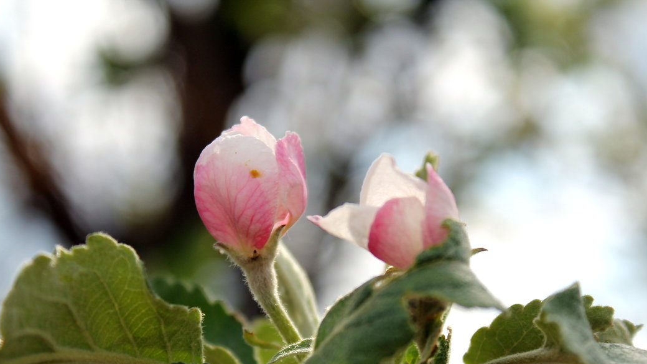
Where along the depth axis is point [26, 348], counting from the camera, in centimeters? 13.5 cm.
How much distance separates the camera from the white petal at [348, 223], in centimeters? 13.1 cm.
Range to the pink petal at [238, 191], in centimeters? 14.2 cm.
Give me the depth of the white and pink flower bud at [394, 213]. I need it in centimeters. 12.9 cm.
For my depth test, please say which of point [59, 338] and the small green leaflet at [388, 311] is the farther object. Point [59, 338].
If I'm looking through this camera, how far away is the flower cluster, in centimeters? 14.4 cm.
What is the distance between the camera and point [499, 336], in centimeters? 15.4 cm.
Quick check: how far is point [59, 338] from the white petal at [348, 223], in centimeters? 4.2 cm.
